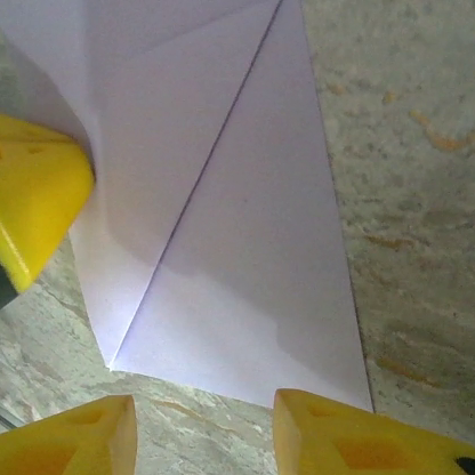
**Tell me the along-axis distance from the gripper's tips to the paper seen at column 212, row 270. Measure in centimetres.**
About 3.3 cm.

